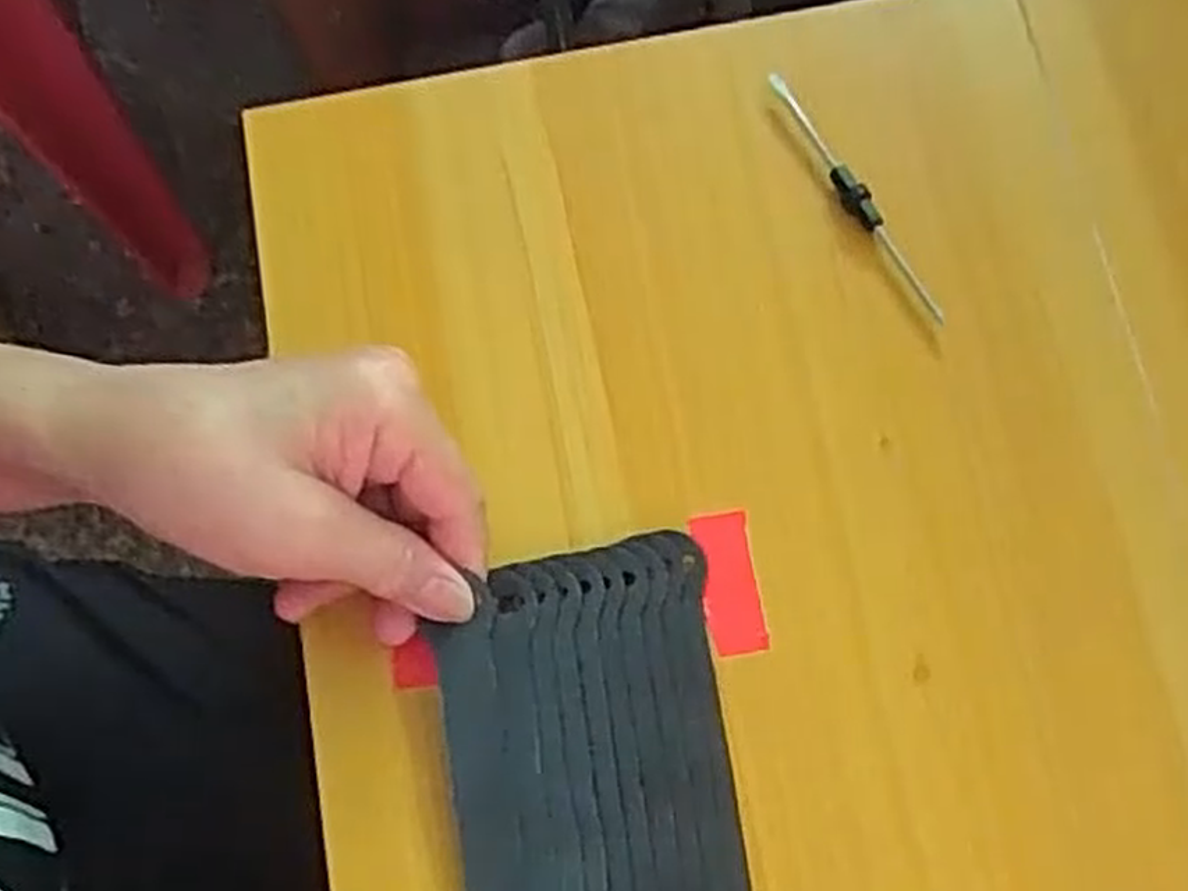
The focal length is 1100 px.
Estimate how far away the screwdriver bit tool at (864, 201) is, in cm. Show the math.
Edges: (768, 75), (943, 321)
Physical size across the view ≈ 10.8 cm
Apparent size = √((943 - 768)² + (321 - 75)²) = 302 px
Depth = focal length × physical size / apparent size = 1100 × 10.8 / 302 = 39.3 cm
